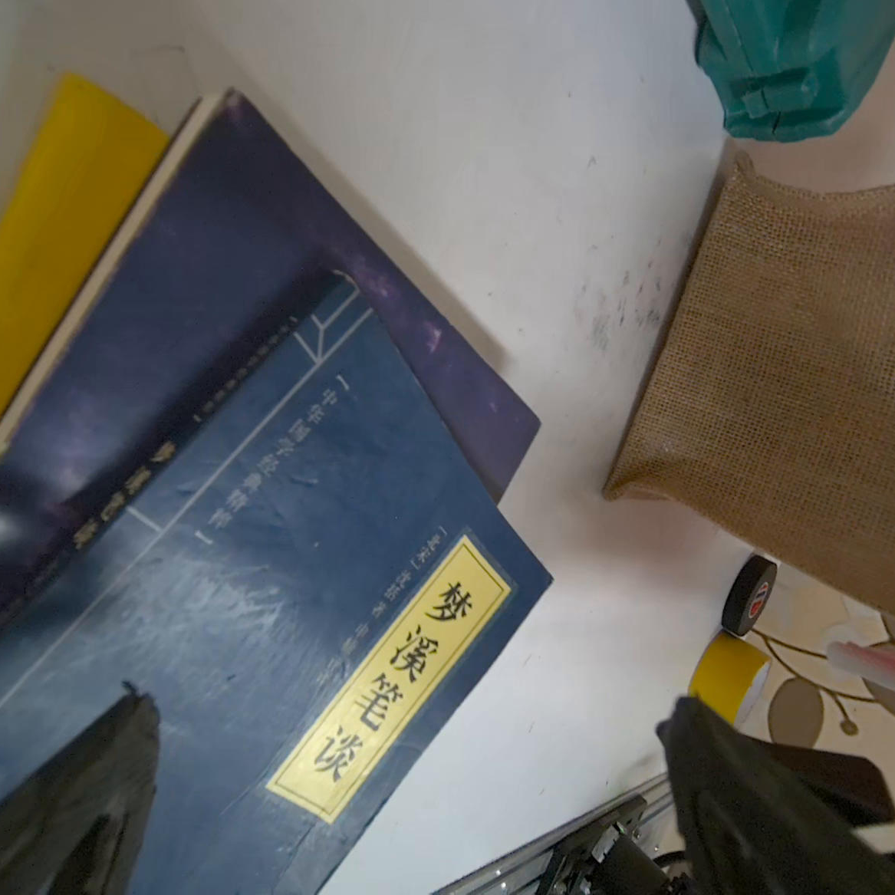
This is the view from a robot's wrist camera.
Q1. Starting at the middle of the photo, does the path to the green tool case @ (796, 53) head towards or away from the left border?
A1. Away from

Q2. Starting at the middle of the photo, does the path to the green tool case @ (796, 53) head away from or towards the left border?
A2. Away from

